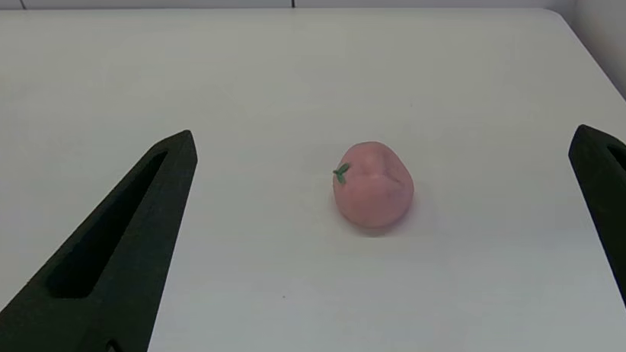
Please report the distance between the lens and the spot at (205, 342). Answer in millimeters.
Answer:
Roughly 380 millimeters.
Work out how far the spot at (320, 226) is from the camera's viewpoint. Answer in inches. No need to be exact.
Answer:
19 inches, roughly.
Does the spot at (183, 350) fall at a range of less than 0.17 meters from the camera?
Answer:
nope
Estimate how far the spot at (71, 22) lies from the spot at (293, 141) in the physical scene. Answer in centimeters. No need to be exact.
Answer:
Roughly 49 centimeters.
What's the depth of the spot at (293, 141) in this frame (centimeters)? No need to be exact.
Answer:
About 56 centimeters.
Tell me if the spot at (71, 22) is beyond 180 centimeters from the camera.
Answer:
nope
